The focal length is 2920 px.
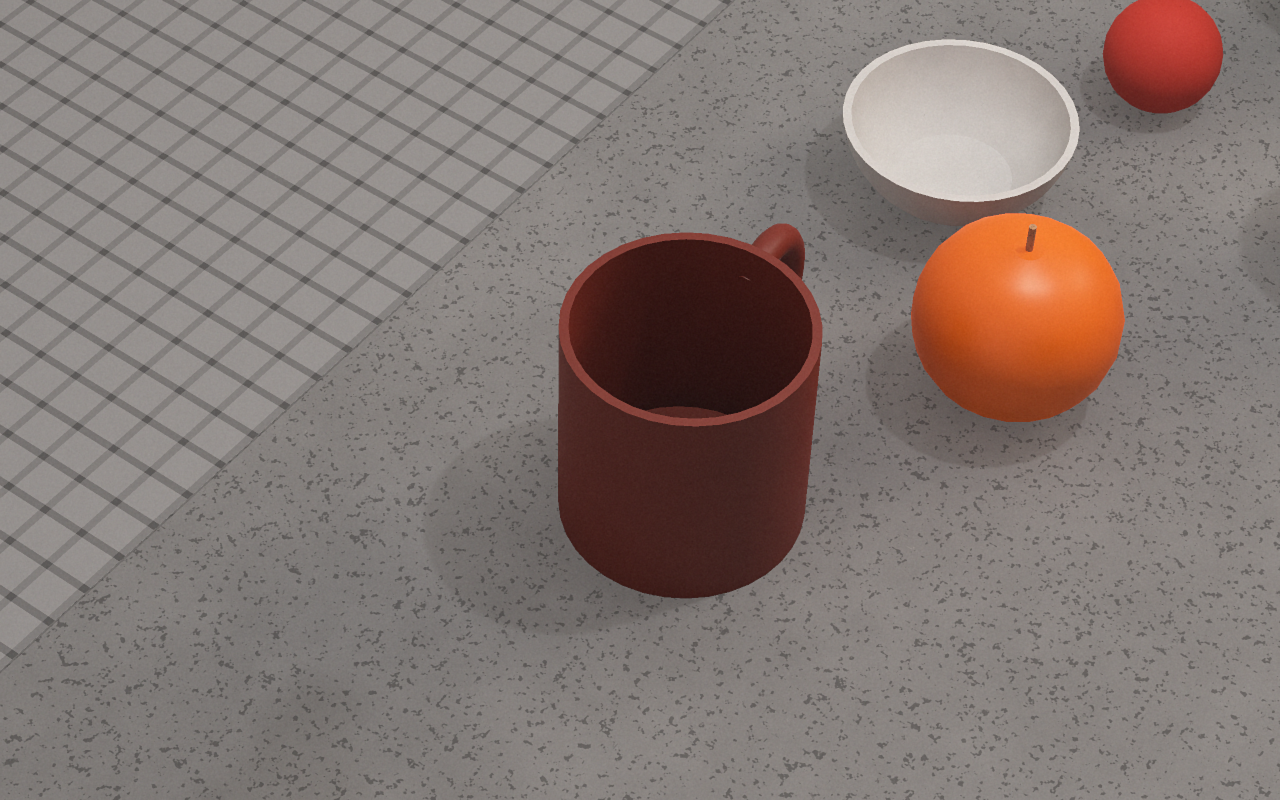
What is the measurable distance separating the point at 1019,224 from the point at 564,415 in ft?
0.541

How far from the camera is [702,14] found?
2.135 meters

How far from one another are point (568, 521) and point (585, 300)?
7.4 centimetres

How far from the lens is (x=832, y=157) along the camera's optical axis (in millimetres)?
1047

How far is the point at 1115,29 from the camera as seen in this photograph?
1048 mm

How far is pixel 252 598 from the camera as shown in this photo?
0.910 metres

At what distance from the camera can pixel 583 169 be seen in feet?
3.411

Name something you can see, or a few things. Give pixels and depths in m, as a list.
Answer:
- mug (693,362): 0.944 m
- bowl (959,129): 1.050 m

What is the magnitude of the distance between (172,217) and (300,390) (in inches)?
7.25

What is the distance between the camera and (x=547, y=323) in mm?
990

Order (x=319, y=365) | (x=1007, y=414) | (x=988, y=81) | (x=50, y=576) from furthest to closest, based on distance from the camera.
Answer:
(x=319, y=365) → (x=50, y=576) → (x=988, y=81) → (x=1007, y=414)

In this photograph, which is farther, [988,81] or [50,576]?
[50,576]

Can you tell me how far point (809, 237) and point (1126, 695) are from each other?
21.4cm

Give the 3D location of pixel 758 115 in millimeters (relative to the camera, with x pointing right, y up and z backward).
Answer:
(43, 103, -1060)

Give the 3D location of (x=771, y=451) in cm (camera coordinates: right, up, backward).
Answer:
(3.9, -1.5, -87.3)

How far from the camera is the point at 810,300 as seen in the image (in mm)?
886

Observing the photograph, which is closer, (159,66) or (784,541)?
(784,541)

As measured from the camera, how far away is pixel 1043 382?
926 millimetres
